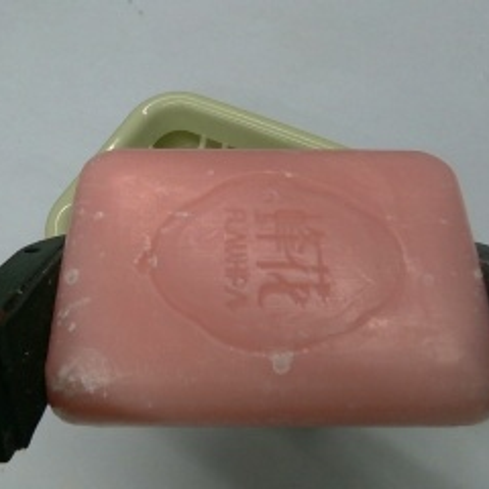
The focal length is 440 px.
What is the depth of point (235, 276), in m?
0.074
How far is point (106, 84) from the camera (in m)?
0.229
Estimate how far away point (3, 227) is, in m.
0.192
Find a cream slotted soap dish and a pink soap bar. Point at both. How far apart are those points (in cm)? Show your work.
Cream slotted soap dish: pixel (127, 127), depth ≈ 16.9 cm
Pink soap bar: pixel (274, 292), depth ≈ 7.3 cm
Difference across the image ≈ 6.9 cm
Depth difference = 16.9 - 7.3 = 9.6 cm
Straight-line distance = sqrt(difference across the image^2 + depth difference^2) = sqrt(6.9^2 + 9.6^2) = 11.8 cm
